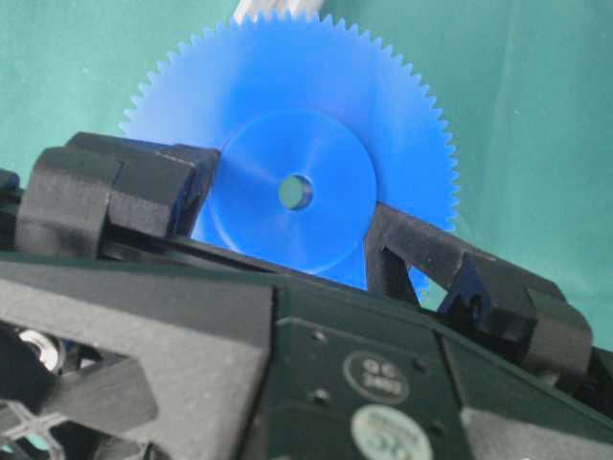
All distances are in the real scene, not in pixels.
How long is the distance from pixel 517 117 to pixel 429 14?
0.065 m

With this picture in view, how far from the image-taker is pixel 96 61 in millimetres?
274

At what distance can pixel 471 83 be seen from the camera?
0.292m

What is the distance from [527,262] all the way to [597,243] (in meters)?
0.043

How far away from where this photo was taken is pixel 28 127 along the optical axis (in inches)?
10.97

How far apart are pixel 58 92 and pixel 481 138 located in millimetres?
196

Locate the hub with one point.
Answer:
(288,196)

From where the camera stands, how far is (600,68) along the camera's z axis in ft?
0.985

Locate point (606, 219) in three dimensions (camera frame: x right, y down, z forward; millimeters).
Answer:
(159, -10, 325)

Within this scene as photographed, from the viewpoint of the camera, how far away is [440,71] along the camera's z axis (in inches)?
11.38

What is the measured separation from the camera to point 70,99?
0.909ft

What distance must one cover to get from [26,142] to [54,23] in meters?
0.054

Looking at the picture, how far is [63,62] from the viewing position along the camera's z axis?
0.273 metres

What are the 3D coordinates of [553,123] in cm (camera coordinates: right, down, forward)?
(12.2, -5.6, 30.2)

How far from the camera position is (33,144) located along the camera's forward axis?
0.281 metres
